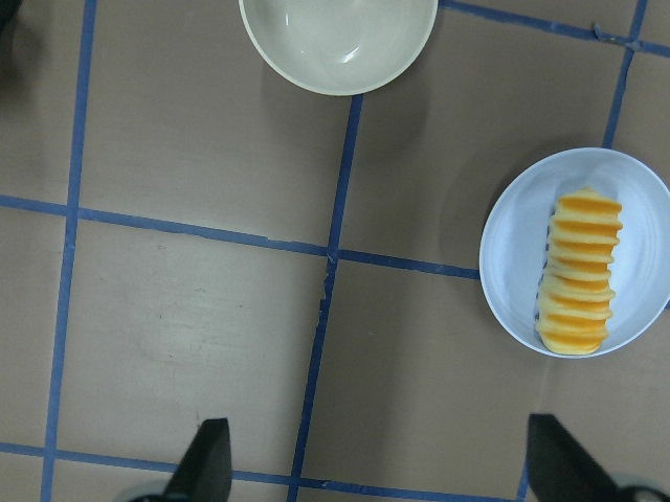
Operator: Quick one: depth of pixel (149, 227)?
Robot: About 44.8 cm.
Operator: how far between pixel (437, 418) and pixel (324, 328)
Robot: About 15.2 cm, straight-line.
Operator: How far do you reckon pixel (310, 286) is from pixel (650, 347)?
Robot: Approximately 36.2 cm.
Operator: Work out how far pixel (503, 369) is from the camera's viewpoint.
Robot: The depth is 49.7 cm.
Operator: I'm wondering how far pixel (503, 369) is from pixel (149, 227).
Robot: It comes to 37.5 cm.
